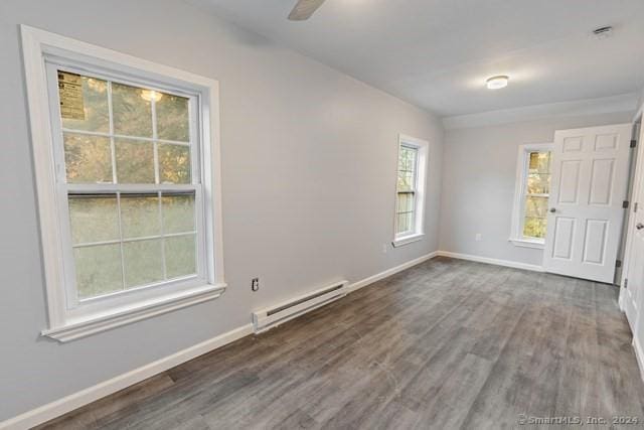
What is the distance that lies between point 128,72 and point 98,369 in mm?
1761

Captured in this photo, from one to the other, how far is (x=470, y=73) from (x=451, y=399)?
2.98 meters

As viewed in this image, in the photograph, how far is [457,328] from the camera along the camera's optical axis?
263cm

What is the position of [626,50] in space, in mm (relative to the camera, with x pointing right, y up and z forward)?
(2560, 1379, 2422)

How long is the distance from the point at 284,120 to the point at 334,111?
72 centimetres

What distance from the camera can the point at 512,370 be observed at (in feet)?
6.68

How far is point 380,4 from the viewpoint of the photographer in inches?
73.8

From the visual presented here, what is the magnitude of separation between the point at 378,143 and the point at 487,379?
270 centimetres

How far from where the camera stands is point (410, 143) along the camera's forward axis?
4395 millimetres

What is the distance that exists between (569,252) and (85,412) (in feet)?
17.8

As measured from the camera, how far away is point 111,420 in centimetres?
155

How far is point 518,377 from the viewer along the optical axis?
1960 millimetres

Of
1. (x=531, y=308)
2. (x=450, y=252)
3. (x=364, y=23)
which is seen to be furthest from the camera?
(x=450, y=252)

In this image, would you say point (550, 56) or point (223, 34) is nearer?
point (223, 34)

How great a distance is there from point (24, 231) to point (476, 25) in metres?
3.06

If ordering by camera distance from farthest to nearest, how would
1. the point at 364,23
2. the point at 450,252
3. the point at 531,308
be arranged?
the point at 450,252
the point at 531,308
the point at 364,23

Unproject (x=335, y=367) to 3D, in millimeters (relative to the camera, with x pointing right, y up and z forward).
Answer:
(96, -1077, 2041)

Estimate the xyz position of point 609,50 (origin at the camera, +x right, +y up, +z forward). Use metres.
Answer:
(2.43, 1.39, 2.43)

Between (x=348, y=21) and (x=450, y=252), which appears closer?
(x=348, y=21)

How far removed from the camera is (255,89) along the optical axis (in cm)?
231

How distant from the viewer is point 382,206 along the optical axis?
390cm

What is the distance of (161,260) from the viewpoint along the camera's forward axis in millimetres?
2023
